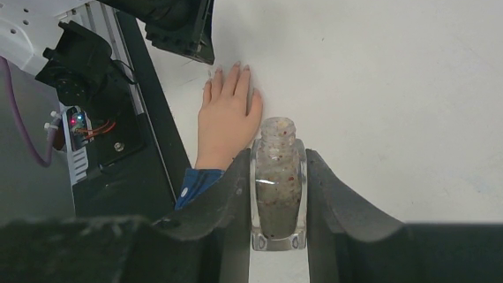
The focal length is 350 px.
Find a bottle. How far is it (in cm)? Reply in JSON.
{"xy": [279, 176], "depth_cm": 11.8}
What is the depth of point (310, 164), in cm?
12.4
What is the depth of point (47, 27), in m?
0.412
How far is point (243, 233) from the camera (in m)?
0.105
